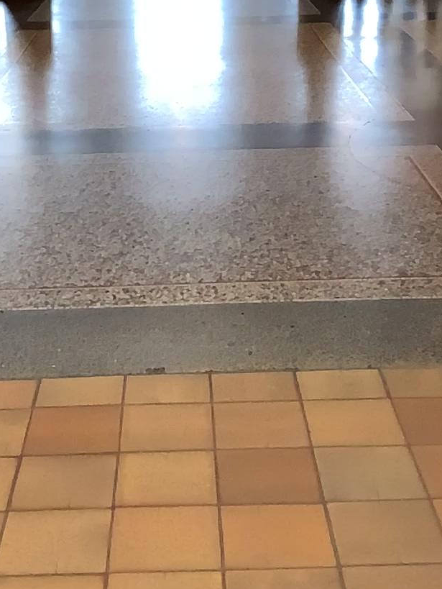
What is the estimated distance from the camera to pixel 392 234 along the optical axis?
459cm

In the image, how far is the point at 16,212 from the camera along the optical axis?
485 cm

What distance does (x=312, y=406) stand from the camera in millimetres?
3278

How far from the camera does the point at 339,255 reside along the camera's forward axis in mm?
4375

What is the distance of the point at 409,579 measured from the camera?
8.38 ft

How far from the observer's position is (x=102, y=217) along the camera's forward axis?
15.6 feet

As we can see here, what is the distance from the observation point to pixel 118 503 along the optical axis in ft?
9.31

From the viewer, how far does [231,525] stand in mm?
2747

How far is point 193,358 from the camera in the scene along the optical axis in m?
3.58
